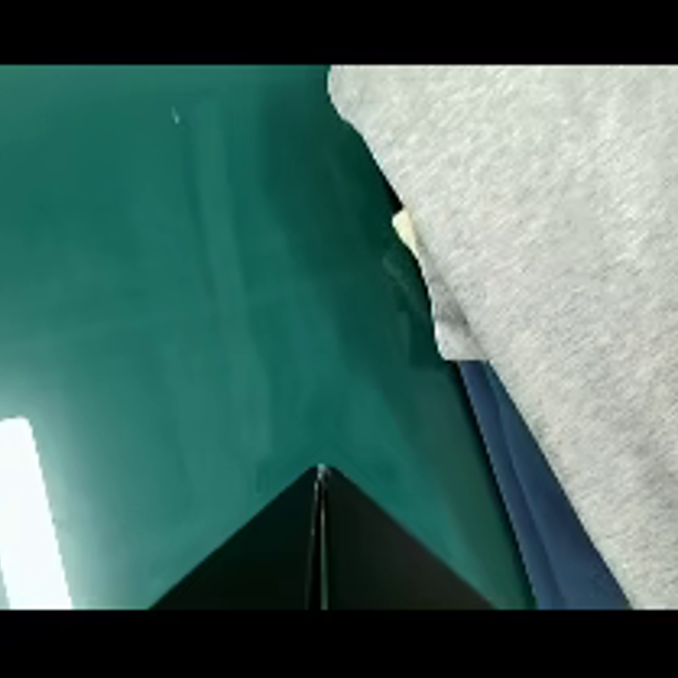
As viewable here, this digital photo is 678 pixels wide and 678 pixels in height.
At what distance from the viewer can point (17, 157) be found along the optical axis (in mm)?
396

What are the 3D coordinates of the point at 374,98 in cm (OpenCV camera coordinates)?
(1.5, -10.2, 32.4)

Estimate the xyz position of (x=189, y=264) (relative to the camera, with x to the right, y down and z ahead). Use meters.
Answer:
(-0.080, -0.040, 0.398)

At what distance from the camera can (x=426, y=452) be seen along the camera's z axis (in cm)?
39.8

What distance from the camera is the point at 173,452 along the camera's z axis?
38.3 centimetres

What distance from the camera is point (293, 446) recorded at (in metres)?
0.39

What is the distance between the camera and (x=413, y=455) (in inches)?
15.64

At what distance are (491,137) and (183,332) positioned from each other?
180 millimetres

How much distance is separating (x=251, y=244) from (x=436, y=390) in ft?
0.42

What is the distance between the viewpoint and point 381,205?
1.352 feet

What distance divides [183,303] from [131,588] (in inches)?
5.96

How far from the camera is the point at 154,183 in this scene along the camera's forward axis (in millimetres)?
402

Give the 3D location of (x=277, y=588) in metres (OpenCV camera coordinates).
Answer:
(-0.009, 0.037, 0.107)

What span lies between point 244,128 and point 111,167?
75mm

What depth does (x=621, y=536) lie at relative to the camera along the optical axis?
0.33 m

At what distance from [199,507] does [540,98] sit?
254 millimetres

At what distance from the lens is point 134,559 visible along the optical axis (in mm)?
371

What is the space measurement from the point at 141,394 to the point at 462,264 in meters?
0.18
